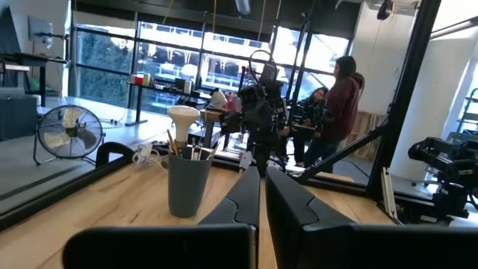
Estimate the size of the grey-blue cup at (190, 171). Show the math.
True size: about 13.6 cm
Edges: (190, 147), (190, 216)
Size in pixels = 216 - 147 = 69 px
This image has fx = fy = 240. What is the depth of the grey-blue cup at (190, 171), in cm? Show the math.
Depth = focal length * true size / size in pixels = 240 * 13.6 / 69 = 47.3 cm
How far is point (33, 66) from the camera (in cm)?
353.3
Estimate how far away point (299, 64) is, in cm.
426.5
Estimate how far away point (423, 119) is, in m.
3.724
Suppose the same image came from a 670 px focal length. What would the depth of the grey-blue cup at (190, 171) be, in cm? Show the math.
Depth = focal length * true size / size in pixels = 670 * 13.6 / 69 = 132.1 cm
